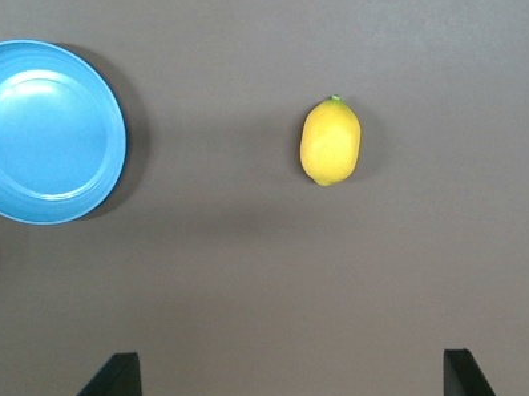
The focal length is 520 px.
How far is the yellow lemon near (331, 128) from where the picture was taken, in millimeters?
Estimated at 504 millimeters.

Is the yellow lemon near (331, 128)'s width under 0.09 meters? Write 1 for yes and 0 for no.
1

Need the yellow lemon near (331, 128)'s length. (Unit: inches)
Estimated 3.5 inches.

